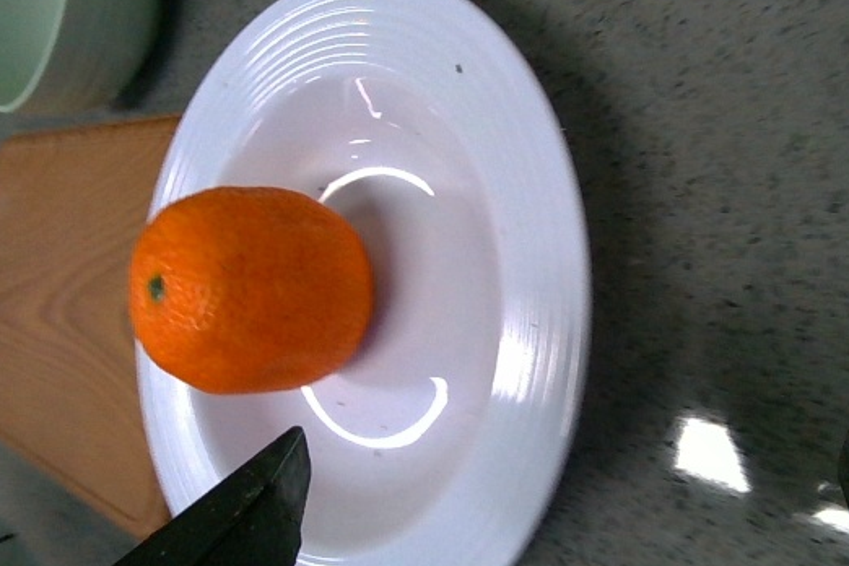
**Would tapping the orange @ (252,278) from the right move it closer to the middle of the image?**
no

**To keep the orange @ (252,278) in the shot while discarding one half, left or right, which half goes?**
right

